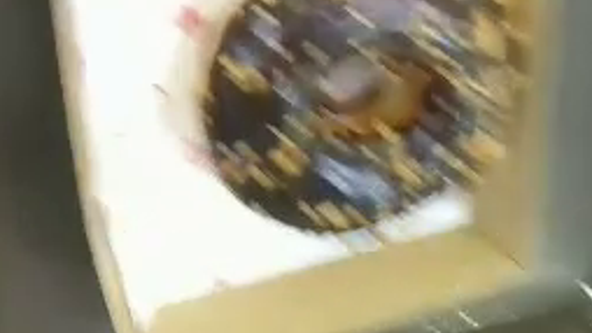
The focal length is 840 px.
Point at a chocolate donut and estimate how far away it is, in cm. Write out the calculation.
Position in the image: (362, 82)
Edges: (208, 140), (506, 12)
Apparent size = √((506 − 208)² + (140 − 12)²) = 324 px
True size ≈ 8.9 cm
Depth = focal length × true size / apparent size = 840 × 8.9 / 324 = 23.1 cm
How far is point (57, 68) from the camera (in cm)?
22.5
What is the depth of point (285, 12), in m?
0.211
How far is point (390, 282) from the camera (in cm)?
27.1
